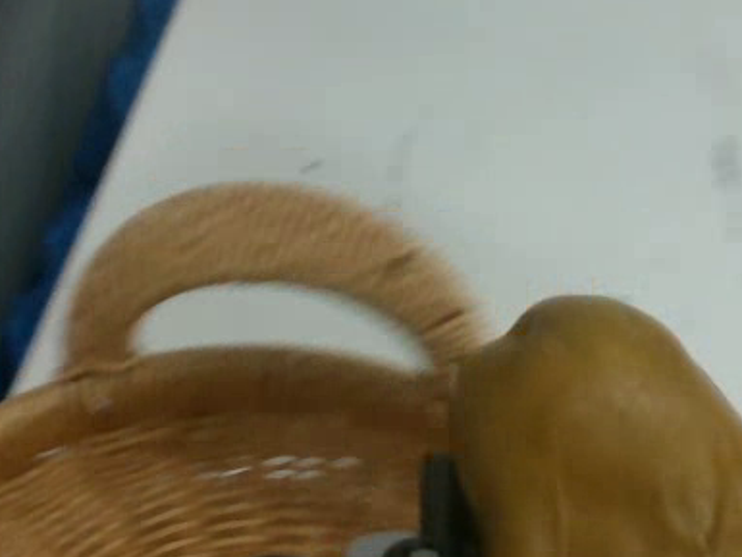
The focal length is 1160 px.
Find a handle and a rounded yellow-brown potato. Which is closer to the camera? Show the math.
Handle: pixel (230, 232), depth ~ 25.6 cm
Rounded yellow-brown potato: pixel (615, 477), depth ~ 14.9 cm
Comparison: 14.9 < 25.6
Closer: rounded yellow-brown potato
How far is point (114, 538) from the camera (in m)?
0.320
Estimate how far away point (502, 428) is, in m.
0.157
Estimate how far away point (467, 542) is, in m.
0.152
